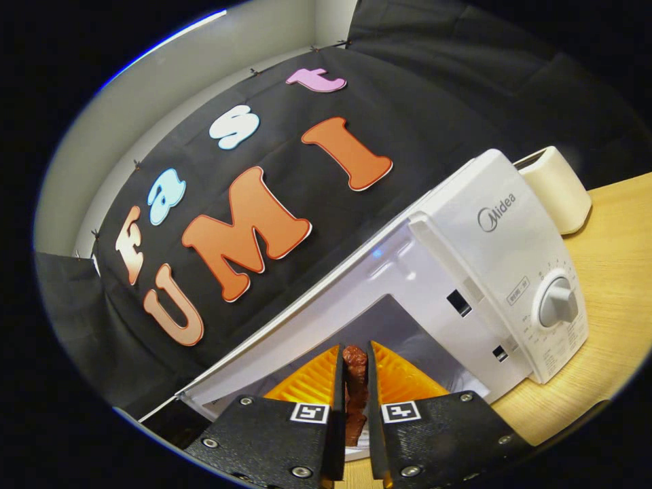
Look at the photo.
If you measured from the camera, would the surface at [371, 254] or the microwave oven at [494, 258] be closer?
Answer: the microwave oven at [494, 258]
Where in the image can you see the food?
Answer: [355, 387]
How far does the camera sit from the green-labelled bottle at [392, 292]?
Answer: I can't answer that: there isn't a green-labelled bottle in the photo.
